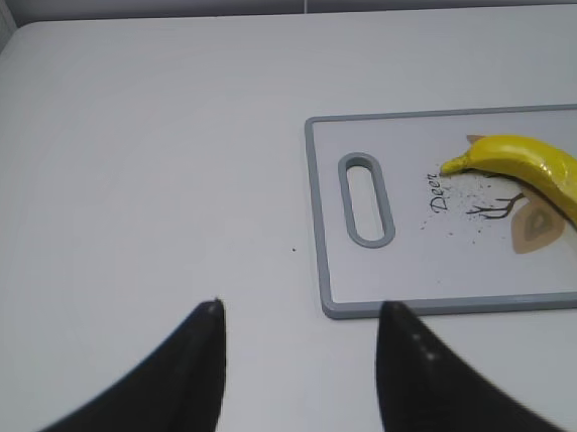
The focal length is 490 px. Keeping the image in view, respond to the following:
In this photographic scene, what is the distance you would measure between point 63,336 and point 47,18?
20.70 inches

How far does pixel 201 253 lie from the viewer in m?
0.421

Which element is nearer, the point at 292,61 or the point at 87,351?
the point at 87,351

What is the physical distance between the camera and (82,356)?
0.367 meters

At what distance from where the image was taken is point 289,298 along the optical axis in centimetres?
39.0

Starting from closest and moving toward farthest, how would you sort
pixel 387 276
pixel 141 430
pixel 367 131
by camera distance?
1. pixel 141 430
2. pixel 387 276
3. pixel 367 131

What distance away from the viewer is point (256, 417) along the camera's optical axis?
335 mm

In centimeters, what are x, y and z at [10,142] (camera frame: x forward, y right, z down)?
(52.4, -29.1, -7.7)

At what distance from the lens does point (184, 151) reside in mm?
504

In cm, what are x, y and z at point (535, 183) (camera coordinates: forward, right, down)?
(43.1, 21.4, -2.8)

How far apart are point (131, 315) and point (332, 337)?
155mm

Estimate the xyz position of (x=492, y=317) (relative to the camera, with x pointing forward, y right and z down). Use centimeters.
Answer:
(37.2, 15.2, 7.6)

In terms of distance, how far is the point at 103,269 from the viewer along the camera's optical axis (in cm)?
41.6

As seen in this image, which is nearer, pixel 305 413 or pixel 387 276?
pixel 305 413

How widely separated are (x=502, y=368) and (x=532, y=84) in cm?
34.1

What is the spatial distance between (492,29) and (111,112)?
47.1 cm

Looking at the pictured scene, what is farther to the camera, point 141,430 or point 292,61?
point 292,61

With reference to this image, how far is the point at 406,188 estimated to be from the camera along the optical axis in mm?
452

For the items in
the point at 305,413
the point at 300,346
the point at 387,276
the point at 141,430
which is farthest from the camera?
the point at 387,276

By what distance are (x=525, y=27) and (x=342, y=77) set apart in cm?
24.8

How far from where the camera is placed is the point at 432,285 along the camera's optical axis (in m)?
0.386

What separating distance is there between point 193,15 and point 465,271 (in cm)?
53.1

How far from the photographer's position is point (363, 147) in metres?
0.490
